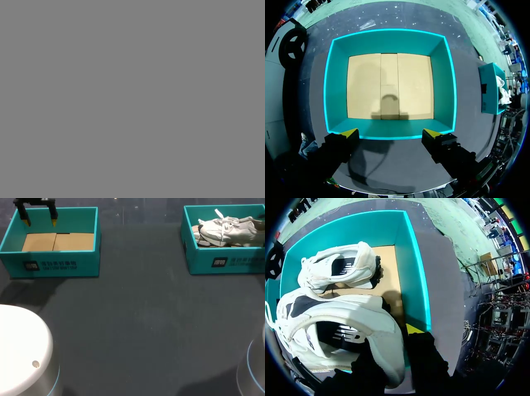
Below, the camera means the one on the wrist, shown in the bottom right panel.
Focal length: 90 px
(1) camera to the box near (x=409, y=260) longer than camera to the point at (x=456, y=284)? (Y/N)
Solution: N.
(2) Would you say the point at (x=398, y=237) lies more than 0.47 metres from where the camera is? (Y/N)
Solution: N.
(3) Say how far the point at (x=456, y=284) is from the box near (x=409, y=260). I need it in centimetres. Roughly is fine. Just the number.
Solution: 27
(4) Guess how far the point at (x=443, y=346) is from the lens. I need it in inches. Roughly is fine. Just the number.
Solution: 11
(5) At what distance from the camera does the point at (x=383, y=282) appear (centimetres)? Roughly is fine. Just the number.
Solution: 24
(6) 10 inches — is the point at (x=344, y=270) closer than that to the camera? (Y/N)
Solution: Y.
